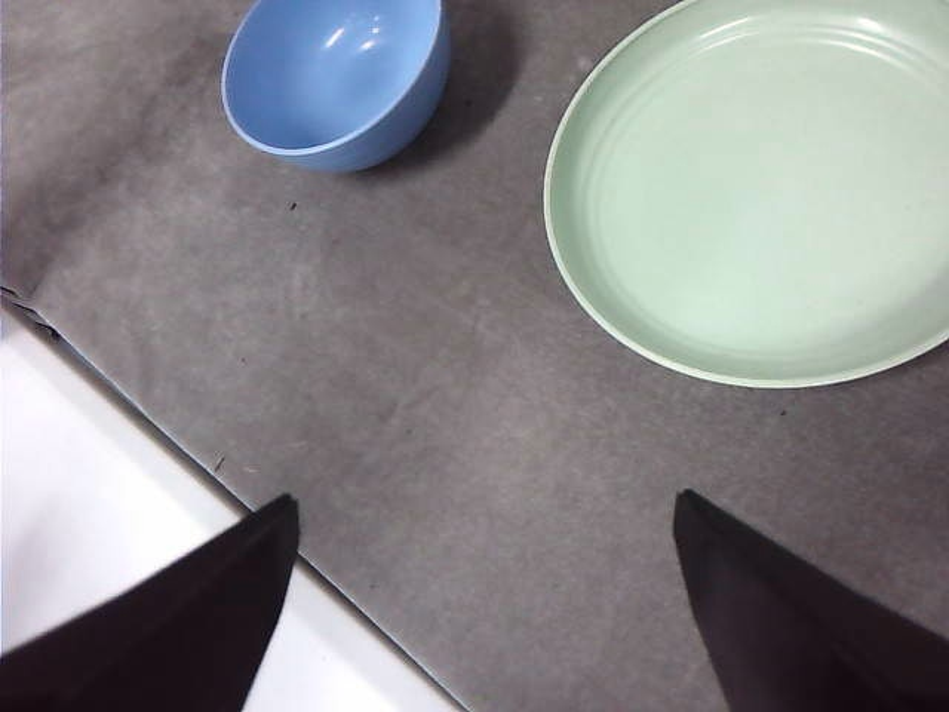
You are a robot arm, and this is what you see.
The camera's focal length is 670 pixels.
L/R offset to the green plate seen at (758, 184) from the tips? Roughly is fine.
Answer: 0.12 m to the right.
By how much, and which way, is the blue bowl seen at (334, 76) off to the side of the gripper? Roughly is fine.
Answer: 0.09 m to the left.
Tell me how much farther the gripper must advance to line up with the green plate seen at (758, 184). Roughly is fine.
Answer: 0.21 m.
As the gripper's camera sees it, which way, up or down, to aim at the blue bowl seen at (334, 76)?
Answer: Up.
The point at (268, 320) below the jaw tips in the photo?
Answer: No.
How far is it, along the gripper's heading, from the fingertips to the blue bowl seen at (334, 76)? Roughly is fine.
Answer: 0.35 m.
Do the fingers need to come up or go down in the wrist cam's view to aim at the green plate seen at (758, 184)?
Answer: Up.
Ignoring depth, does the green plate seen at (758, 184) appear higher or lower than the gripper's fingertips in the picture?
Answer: Higher.
